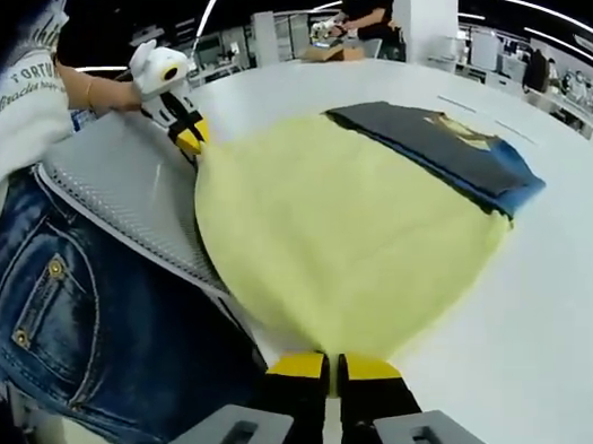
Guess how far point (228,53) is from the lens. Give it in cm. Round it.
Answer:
Approx. 443 cm.
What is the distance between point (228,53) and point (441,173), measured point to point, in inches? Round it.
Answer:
Approx. 237 in.
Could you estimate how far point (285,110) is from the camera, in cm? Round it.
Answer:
Approx. 46 cm.
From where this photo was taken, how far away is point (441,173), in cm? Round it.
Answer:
Approx. 21 cm.
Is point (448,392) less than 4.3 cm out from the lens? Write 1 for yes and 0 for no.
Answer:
0
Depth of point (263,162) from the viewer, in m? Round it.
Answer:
Approx. 0.27 m.
